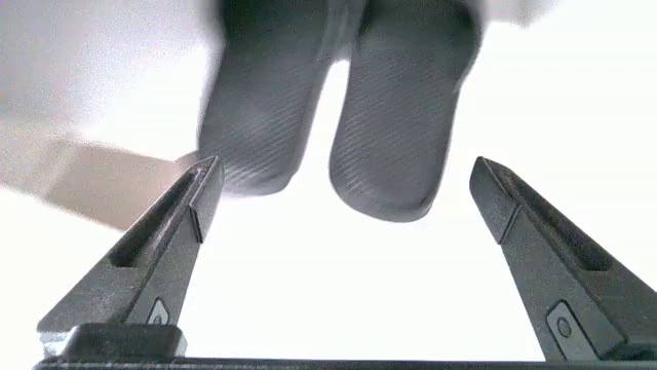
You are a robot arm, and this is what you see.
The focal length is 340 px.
lens-to-point at (x=126, y=279) distance:
0.069 m
camera depth of the point at (x=137, y=281):
0.069 m
the point at (x=137, y=281) distance from the point at (x=126, y=279):
0.002 m
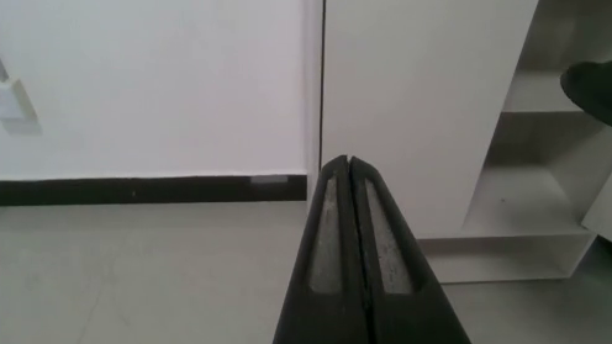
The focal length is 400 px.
lens-to-point at (x=545, y=12) distance:
0.660 m
camera depth of the point at (x=428, y=117):
0.489 m
the point at (x=428, y=117) distance from the point at (x=58, y=69):
0.597 m
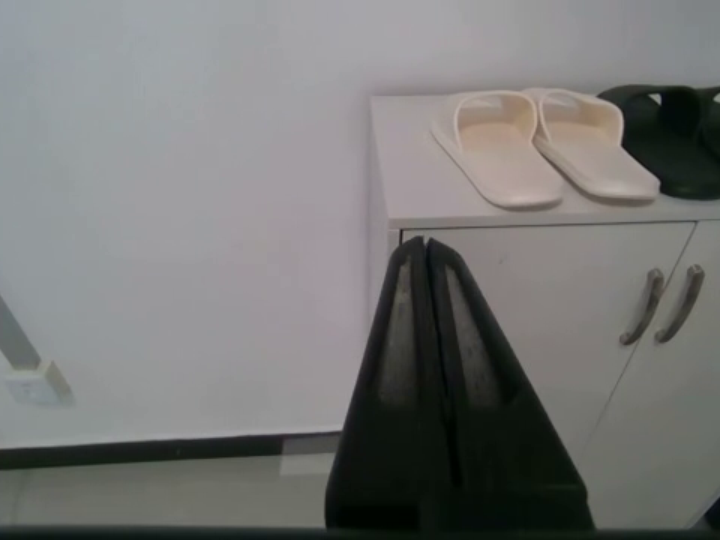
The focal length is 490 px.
lens-to-cabinet at pixel (x=537, y=300) distance:
0.389 m
camera depth of the point at (x=39, y=162):
0.571 m
the cabinet at pixel (x=537, y=300) distance from the point at (x=110, y=186):
0.498 m
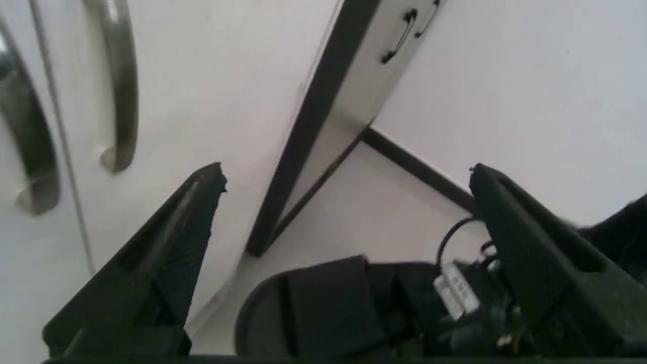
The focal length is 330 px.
lens-to-point at (x=568, y=37) distance:
0.812 m
camera depth of the point at (x=517, y=250):
0.099 m
the point at (x=437, y=78) distance from the point at (x=517, y=250):
0.998 m
